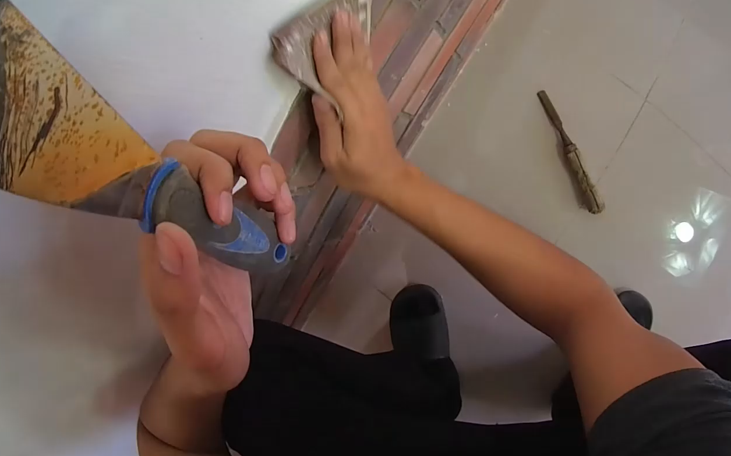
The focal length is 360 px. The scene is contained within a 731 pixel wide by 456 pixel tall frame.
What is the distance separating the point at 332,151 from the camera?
1.042 ft

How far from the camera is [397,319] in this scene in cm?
69.2

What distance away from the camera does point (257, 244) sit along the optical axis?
179 millimetres

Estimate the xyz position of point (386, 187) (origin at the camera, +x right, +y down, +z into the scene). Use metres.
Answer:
(0.021, -0.040, 0.351)

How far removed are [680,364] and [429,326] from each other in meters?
0.49

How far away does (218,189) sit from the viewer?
14.1cm

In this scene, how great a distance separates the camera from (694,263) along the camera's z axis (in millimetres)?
1116

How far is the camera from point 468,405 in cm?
65.9

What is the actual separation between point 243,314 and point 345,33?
0.23m

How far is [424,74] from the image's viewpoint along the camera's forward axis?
477 mm

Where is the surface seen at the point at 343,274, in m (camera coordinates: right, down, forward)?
(-0.058, 0.125, 0.954)

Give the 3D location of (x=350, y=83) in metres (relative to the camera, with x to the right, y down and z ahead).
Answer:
(-0.014, -0.123, 0.290)

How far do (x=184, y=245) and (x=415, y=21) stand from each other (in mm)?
367

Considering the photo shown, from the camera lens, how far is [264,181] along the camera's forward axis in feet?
0.50

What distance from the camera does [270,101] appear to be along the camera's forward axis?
0.917ft

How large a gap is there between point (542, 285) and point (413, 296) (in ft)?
1.25
